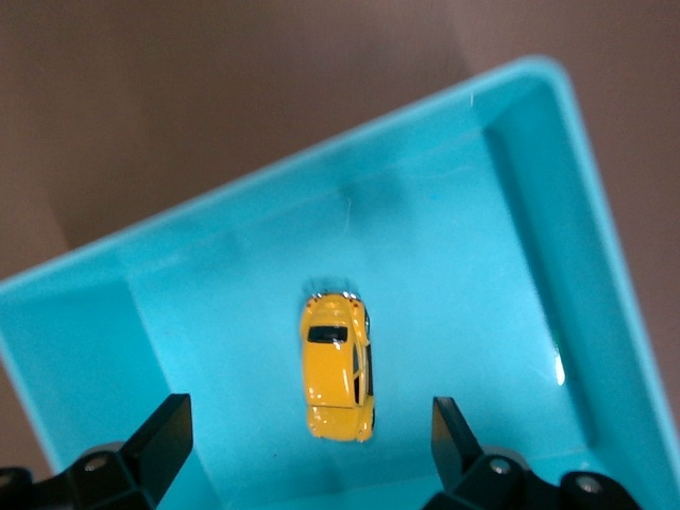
Is the spot at pixel (x=530, y=150) nearer the camera than the spot at pixel (x=513, y=218) is?
Yes.

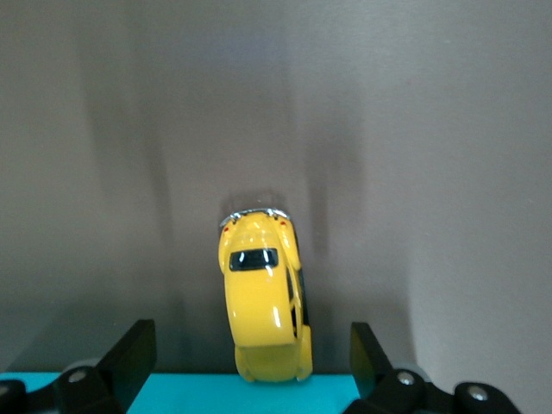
Is the spot at pixel (x=65, y=365) nearer the camera than the spot at pixel (x=410, y=172) is?
No.

